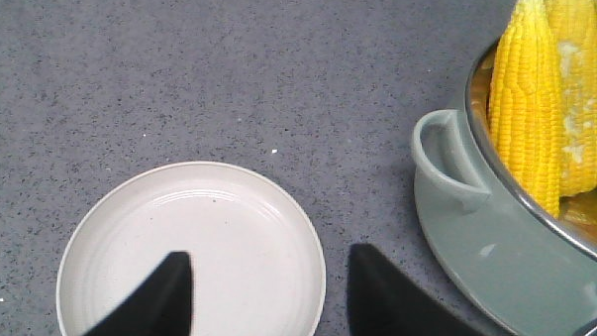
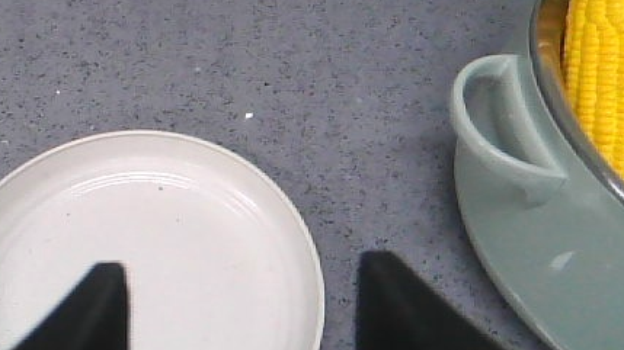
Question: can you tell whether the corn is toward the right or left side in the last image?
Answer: right

